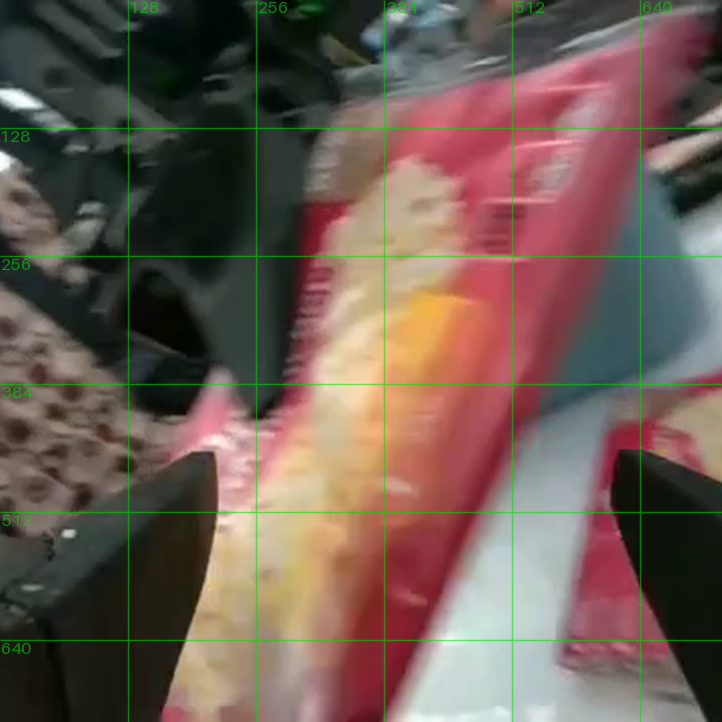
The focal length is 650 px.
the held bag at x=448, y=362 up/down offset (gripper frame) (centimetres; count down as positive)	-1.5
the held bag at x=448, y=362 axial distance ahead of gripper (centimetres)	1.2
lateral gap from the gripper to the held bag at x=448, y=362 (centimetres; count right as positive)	+0.7
